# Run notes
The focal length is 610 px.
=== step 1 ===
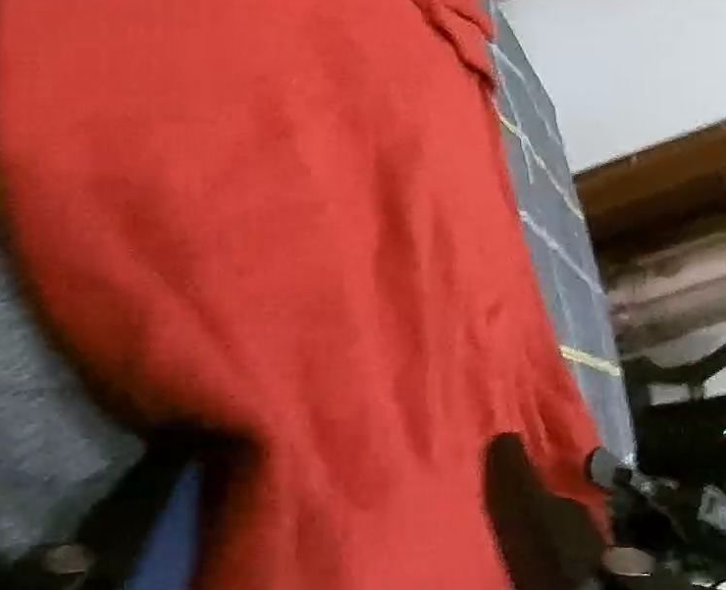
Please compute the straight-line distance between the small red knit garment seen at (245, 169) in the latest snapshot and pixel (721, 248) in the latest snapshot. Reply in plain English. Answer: Estimated: 134.9 cm.
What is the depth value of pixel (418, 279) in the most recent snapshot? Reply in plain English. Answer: Roughly 21.9 cm.
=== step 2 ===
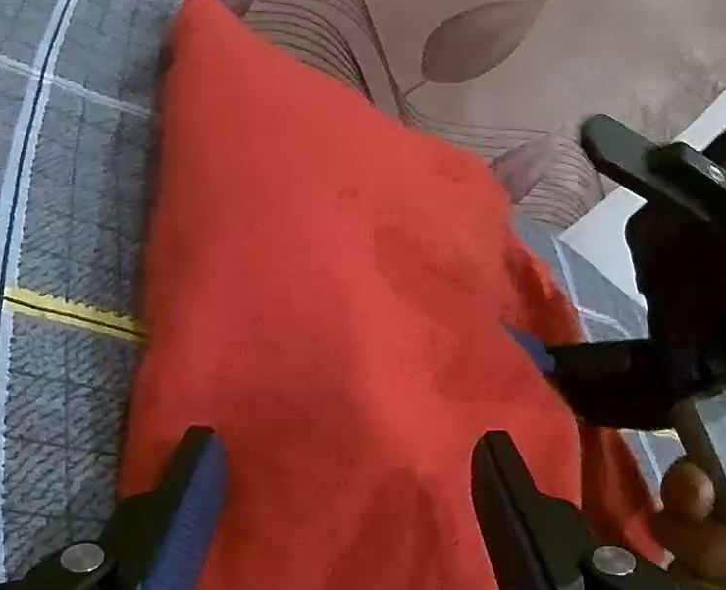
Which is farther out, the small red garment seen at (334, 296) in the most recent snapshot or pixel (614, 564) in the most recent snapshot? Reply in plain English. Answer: The small red garment seen at (334, 296) in the most recent snapshot, it's more distant.
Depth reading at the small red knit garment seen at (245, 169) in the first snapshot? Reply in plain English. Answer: I'd say 17.0 cm.
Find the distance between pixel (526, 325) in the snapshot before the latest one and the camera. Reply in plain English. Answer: Around 34.6 cm.
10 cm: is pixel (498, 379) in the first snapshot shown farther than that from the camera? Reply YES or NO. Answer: YES
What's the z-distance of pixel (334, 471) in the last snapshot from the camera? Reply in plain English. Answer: 14.1 cm from the camera.
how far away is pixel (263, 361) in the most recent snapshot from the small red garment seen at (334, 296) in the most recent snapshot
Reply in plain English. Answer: ~3.1 cm
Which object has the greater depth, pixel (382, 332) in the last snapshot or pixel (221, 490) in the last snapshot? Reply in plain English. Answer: It would be pixel (382, 332) in the last snapshot.
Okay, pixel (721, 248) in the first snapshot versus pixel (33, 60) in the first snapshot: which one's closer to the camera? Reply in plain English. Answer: That would be pixel (33, 60) in the first snapshot.
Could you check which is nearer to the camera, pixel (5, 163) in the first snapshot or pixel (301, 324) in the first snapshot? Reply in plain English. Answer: That's pixel (5, 163) in the first snapshot.
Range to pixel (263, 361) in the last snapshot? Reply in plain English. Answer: 14.8 cm or so.
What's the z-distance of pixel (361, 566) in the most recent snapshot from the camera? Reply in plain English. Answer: Maybe 13.3 cm.
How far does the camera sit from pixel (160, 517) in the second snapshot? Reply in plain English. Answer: Close to 8.7 cm.
